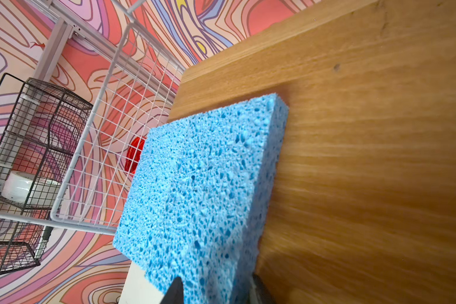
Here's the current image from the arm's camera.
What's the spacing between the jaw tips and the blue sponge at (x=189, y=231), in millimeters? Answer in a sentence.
The straight-line distance between the gripper tips and the blue sponge at (x=189, y=231) is 34 mm.
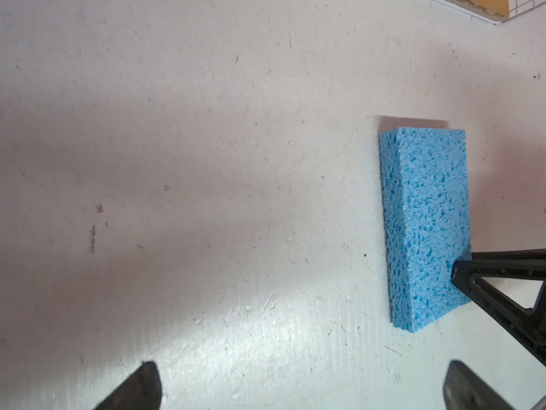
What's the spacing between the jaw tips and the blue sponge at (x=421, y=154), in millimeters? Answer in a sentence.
The straight-line distance between the gripper tips and the blue sponge at (x=421, y=154) is 158 mm.
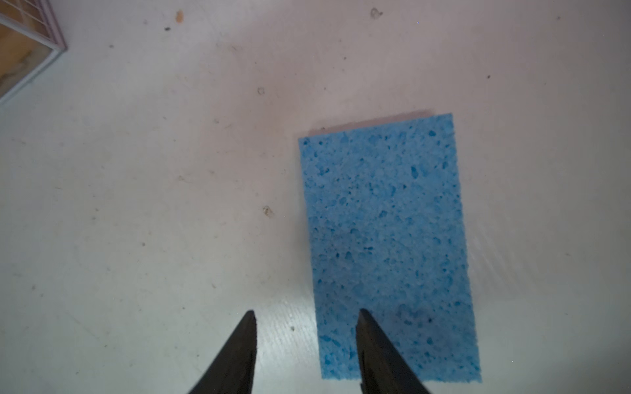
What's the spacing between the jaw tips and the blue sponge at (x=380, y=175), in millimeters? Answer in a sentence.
The straight-line distance between the gripper tips and the blue sponge at (x=380, y=175) is 74 mm.
